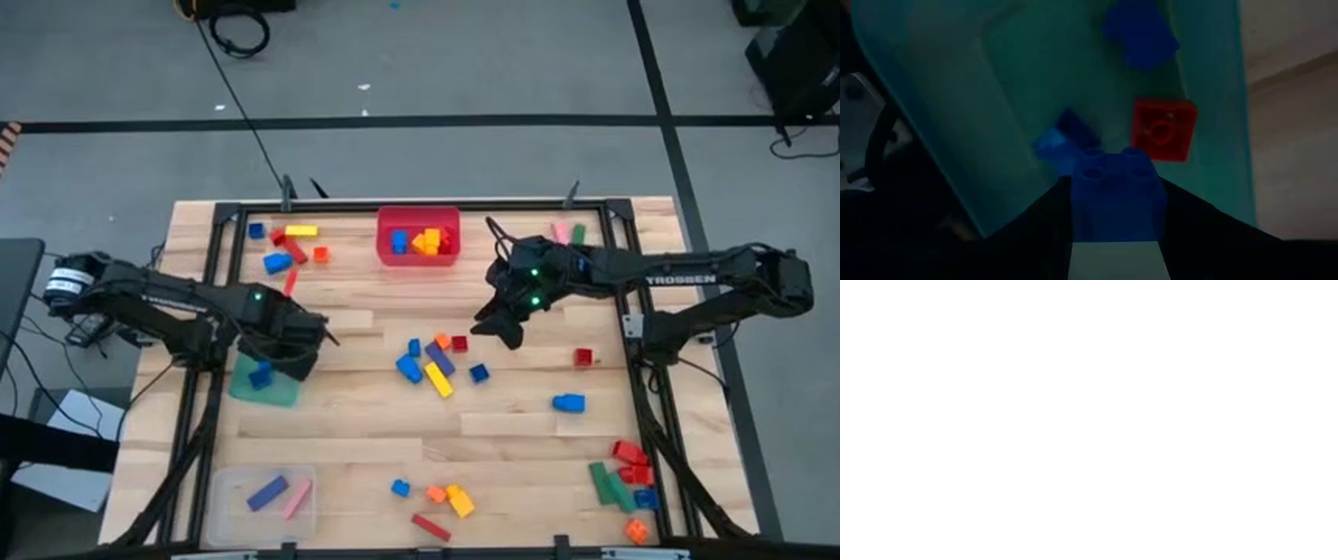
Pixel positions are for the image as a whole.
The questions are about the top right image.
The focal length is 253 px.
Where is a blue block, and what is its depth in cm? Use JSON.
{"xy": [1119, 195], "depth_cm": 7.9}
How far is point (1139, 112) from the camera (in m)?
0.141
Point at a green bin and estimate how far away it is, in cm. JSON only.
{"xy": [996, 102], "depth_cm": 16.8}
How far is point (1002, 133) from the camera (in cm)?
17.7
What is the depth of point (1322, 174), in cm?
16.8
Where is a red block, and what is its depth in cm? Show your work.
Pixel: (1163, 128)
Edge pixels: (1133, 128), (1193, 131)
Apparent size = √((1193 - 1133)² + (131 - 128)²) = 60 px
Real size ≈ 3.4 cm
Distance from the camera = focal length · real size / apparent size = 253 · 3.4 / 60 = 14.3 cm
